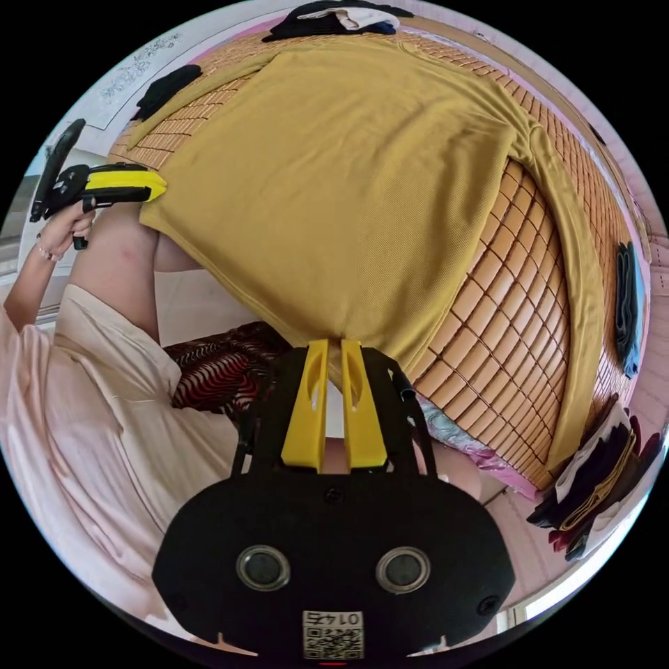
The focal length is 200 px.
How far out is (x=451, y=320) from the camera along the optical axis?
0.166 metres
